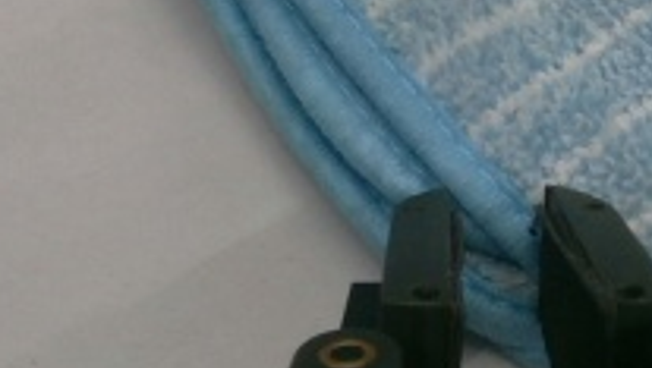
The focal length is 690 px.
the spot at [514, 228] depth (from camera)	95 mm.
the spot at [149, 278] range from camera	123 mm.
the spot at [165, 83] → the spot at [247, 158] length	23 mm.
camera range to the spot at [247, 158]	132 mm.
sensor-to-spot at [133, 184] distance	130 mm.
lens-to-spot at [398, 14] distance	116 mm.
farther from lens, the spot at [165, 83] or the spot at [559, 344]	The spot at [165, 83].
